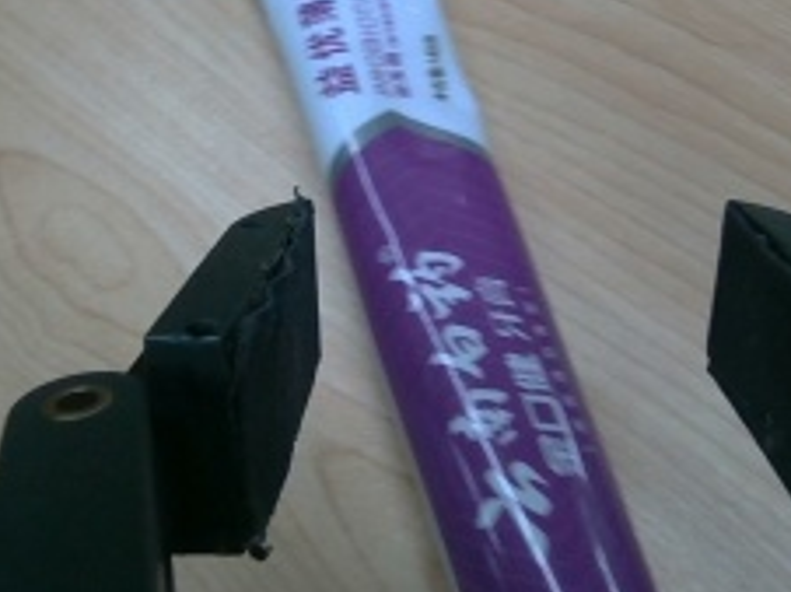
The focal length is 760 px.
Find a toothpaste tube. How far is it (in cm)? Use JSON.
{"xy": [509, 460], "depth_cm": 12.0}
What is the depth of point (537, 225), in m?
0.163
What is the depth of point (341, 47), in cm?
15.8
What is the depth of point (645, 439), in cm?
14.4
